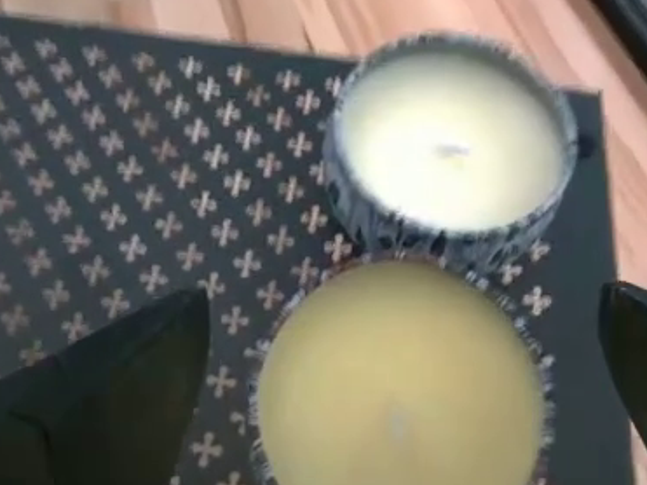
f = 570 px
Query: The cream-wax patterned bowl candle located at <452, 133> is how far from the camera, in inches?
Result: 5.4 inches
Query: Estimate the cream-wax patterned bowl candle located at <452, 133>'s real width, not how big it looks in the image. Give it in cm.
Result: 5.8 centimeters
